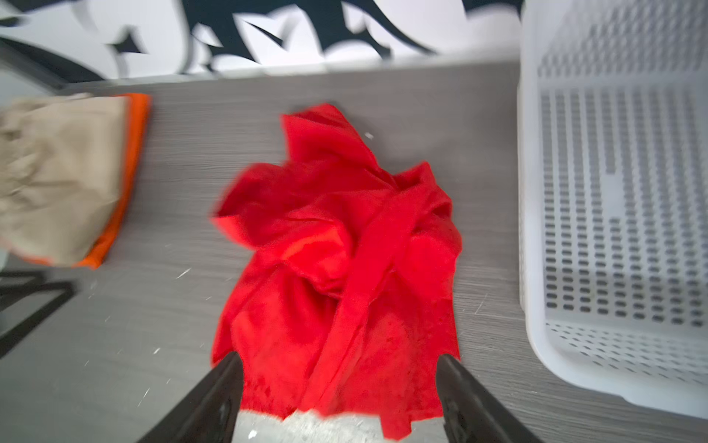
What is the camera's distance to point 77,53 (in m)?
0.475

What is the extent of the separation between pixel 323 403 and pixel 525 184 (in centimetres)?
27.6

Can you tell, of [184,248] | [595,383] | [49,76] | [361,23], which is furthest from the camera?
[49,76]

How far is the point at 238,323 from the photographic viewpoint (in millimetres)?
306

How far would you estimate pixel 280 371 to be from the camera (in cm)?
28.6

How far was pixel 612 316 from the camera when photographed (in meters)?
0.257

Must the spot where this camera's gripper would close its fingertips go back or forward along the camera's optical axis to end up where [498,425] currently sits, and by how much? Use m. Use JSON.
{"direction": "back", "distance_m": 0.034}

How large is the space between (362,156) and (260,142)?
0.182m

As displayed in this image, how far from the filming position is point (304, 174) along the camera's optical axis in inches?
13.23

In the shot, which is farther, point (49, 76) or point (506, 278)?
point (49, 76)

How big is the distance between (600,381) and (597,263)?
0.145 meters

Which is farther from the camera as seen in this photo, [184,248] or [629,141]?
[184,248]

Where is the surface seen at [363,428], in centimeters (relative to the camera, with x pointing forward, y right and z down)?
(30.3, 2.9, 23.5)

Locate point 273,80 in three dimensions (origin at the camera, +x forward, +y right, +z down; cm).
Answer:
(42.9, -11.4, -23.1)

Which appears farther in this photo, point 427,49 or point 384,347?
point 427,49

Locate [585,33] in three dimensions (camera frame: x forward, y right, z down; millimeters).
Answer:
(278, 275, -199)

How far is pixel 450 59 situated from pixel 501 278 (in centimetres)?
30.0

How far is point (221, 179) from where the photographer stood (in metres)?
0.414

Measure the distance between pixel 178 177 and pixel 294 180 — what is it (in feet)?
0.802

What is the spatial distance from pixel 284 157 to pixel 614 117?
42.3 cm

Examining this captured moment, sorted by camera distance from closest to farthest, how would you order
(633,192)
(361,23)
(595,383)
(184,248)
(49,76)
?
(595,383)
(633,192)
(361,23)
(184,248)
(49,76)

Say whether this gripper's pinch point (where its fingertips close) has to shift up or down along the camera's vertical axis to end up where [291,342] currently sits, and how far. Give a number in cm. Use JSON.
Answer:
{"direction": "down", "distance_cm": 7.6}

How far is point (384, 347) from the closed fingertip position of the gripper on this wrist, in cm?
21.4

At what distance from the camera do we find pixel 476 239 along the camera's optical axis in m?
0.311

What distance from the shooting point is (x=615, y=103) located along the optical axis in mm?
293

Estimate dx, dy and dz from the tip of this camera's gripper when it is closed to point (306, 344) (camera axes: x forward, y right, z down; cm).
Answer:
(18.7, -3.7, 7.8)

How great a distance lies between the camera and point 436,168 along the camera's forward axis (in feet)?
1.114
